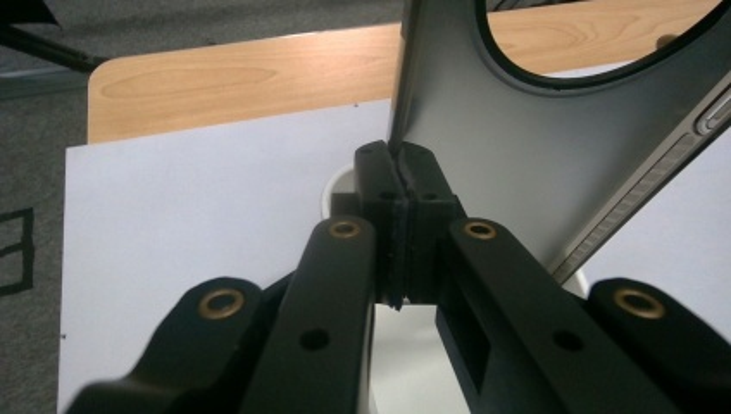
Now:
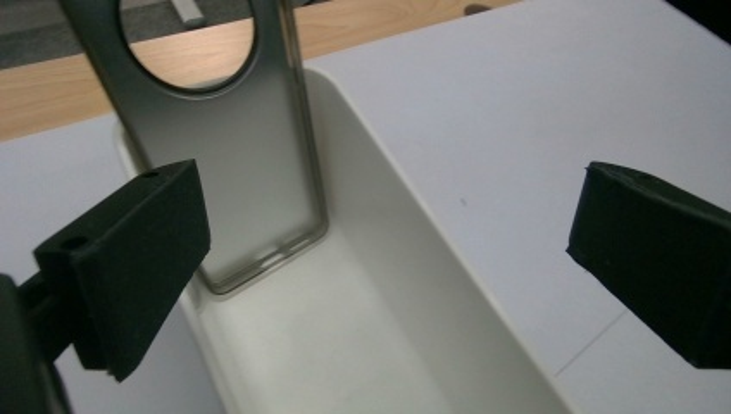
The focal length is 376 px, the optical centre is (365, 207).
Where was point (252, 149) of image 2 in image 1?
hidden
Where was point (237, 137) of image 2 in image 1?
hidden
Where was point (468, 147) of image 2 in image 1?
[628, 224]
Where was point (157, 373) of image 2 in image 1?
hidden
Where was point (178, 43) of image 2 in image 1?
[344, 41]
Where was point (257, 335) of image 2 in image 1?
[380, 380]
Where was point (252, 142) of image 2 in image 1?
hidden
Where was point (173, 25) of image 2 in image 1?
out of view
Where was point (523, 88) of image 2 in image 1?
[712, 162]
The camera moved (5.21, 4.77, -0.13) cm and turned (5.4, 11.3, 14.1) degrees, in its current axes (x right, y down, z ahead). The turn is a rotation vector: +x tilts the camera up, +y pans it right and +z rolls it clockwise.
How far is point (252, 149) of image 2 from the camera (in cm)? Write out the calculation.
In image 1: hidden, so can't triangulate
Depth ≈ 18.4 cm
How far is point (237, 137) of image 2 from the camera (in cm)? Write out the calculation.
In image 1: hidden, so can't triangulate
Depth ≈ 17.6 cm
